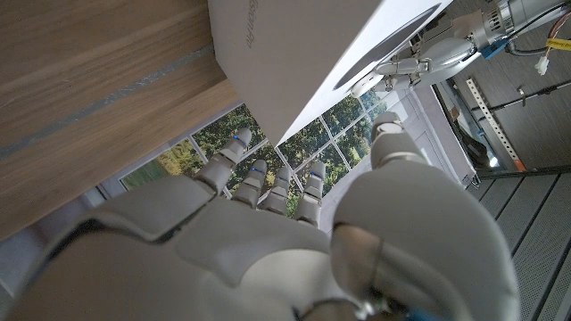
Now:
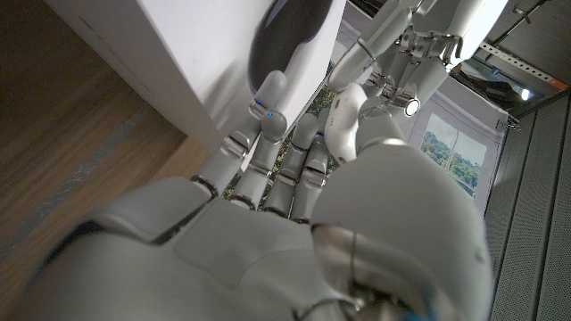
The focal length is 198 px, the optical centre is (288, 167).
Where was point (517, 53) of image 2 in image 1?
[503, 126]
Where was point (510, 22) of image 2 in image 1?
[510, 98]
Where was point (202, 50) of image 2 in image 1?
[342, 65]
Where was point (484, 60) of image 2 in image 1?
[477, 119]
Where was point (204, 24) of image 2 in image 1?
[354, 53]
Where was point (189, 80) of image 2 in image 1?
[326, 79]
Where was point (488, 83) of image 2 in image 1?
[472, 140]
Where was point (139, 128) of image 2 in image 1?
[201, 60]
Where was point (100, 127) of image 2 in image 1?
[178, 48]
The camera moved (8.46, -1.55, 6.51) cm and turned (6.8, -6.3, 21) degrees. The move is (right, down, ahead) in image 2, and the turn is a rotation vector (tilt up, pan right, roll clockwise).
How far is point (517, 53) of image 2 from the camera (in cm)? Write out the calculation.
In image 1: (503, 126)
Lens distortion: small, but non-square pixels can throw off triangulation
Depth ~ 139.5 cm
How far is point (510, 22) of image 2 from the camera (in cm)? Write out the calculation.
In image 1: (510, 98)
Lens distortion: small, but non-square pixels can throw off triangulation
Depth ~ 131.7 cm
